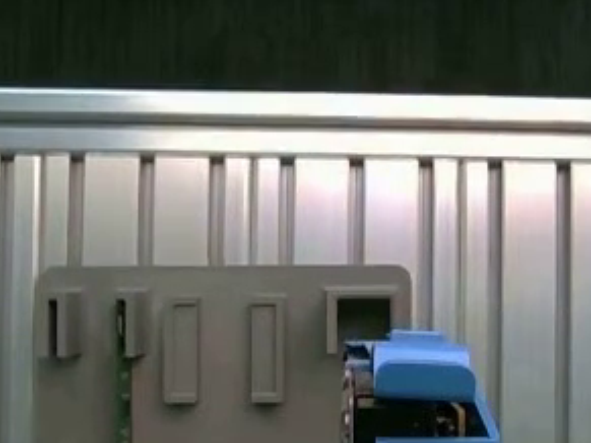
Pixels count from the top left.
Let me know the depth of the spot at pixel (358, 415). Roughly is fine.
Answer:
124 mm
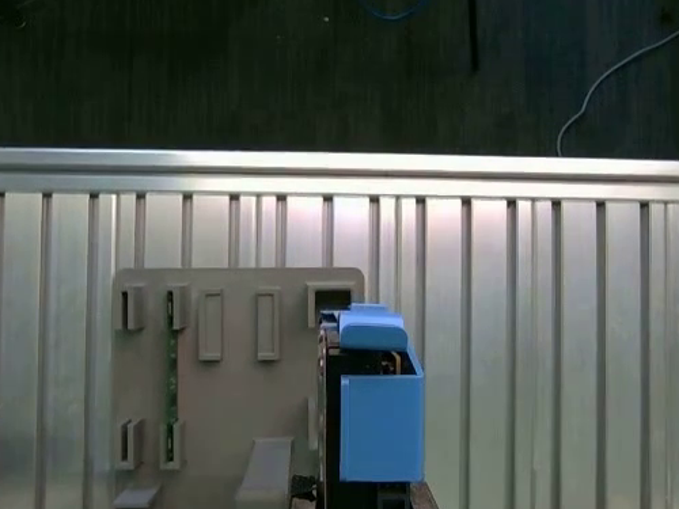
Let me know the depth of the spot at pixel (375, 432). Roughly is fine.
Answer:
109 mm
